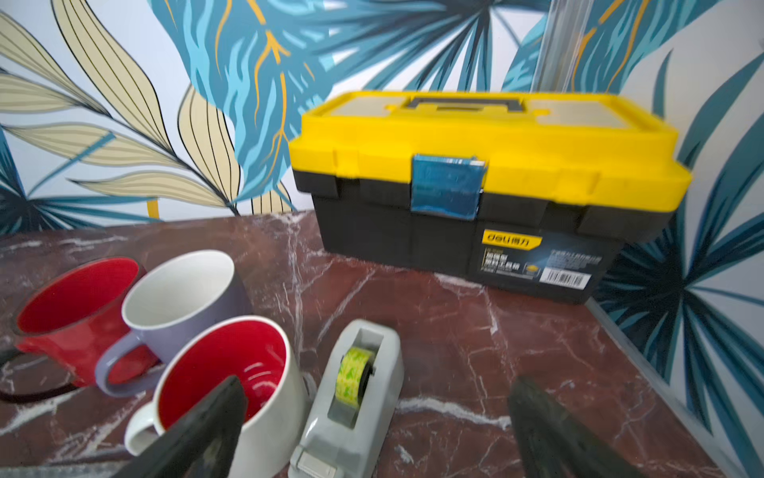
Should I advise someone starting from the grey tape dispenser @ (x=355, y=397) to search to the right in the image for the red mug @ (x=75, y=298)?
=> No
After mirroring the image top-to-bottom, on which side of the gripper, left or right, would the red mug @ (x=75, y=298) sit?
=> Left
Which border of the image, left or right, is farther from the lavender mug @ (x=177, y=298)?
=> Right
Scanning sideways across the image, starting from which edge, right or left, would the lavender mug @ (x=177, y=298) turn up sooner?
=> Left
